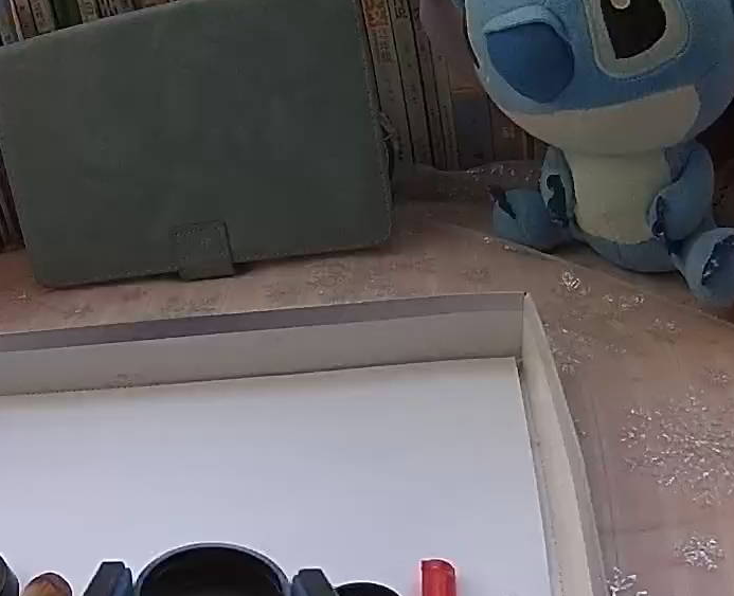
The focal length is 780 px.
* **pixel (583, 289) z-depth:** 38.3 centimeters
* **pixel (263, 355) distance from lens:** 33.8 centimeters
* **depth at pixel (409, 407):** 31.6 centimeters
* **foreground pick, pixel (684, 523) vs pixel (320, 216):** Pixel (684, 523)
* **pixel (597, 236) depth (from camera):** 38.7 centimeters
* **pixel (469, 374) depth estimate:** 32.8 centimeters
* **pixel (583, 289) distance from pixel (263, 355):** 16.2 centimeters
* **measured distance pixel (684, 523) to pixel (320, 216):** 24.7 centimeters
